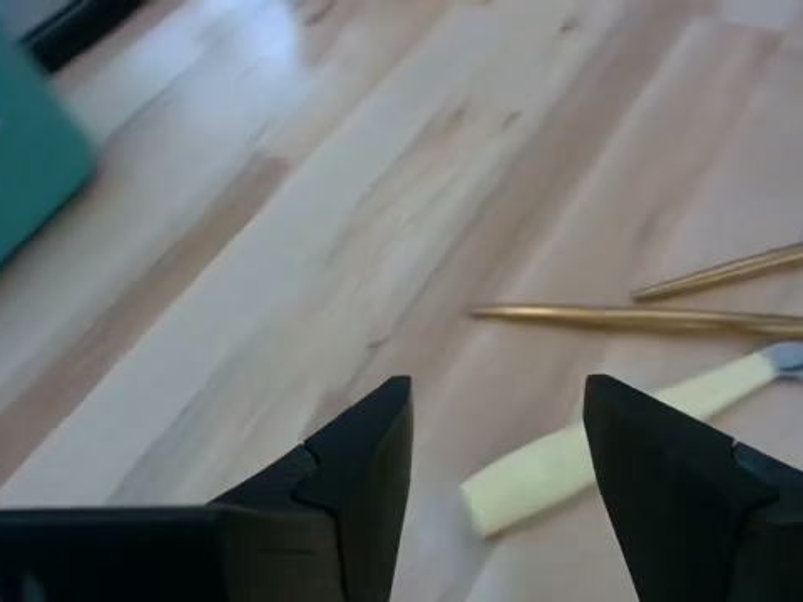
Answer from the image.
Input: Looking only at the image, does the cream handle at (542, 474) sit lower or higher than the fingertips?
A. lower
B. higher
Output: A. lower
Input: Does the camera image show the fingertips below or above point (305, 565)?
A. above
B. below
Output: A. above
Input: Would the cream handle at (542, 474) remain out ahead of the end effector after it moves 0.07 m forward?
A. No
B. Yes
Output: A. No
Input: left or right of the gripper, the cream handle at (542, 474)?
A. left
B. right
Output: B. right
